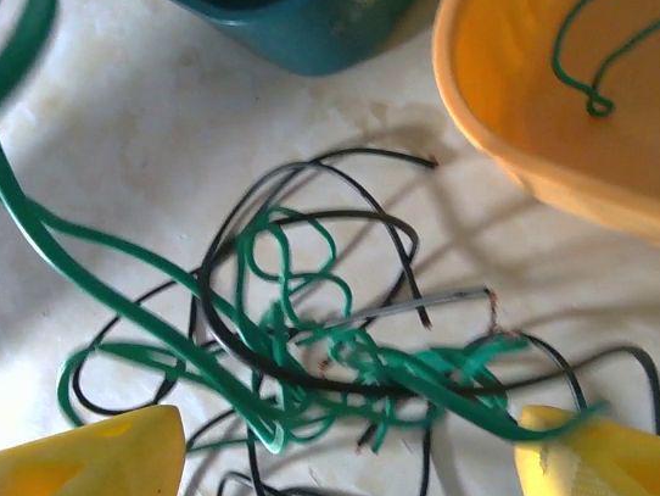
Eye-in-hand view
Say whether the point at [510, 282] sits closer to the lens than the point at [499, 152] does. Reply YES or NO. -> NO
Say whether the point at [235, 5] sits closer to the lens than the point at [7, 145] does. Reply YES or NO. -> YES
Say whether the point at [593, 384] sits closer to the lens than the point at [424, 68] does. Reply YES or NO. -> YES
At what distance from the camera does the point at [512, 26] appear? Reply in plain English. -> Judging by eye, the point at [512, 26] is 183 millimetres from the camera.
